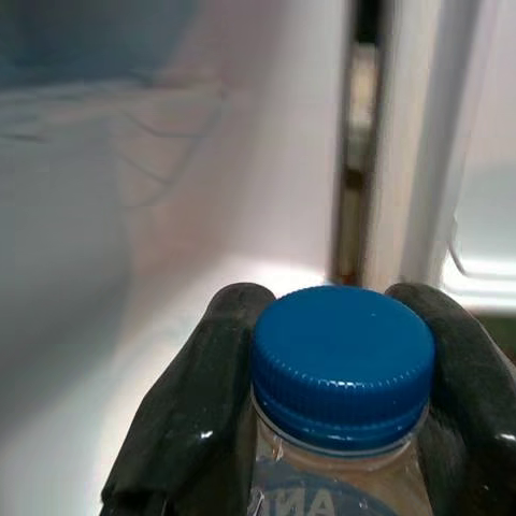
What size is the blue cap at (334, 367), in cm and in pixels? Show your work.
Real span ≈ 2.7 cm
Edge pixels: (252, 357), (431, 380)
Span in pixels = sqrt((431 - 252)^2 + (380 - 357)^2) = 180 px
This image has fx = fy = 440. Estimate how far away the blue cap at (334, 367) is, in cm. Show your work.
Depth = focal length * real span / span in pixels = 440 * 2.7 / 180 = 6.6 cm
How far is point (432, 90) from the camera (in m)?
0.277
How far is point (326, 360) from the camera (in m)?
0.063
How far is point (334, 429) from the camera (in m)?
0.061
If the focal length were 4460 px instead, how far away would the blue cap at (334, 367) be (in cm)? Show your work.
Depth = focal length * real span / span in pixels = 4460 * 2.7 / 180 = 66.9 cm
